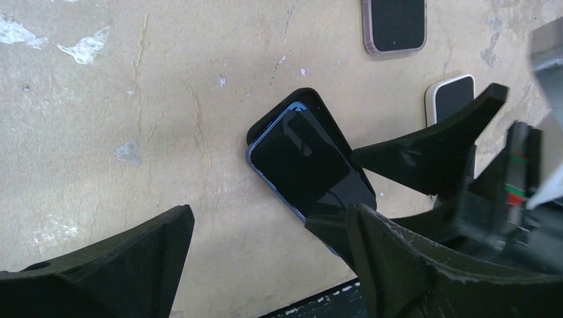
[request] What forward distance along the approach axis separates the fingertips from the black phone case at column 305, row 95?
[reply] 121 millimetres
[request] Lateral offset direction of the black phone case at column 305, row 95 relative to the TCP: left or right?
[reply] right
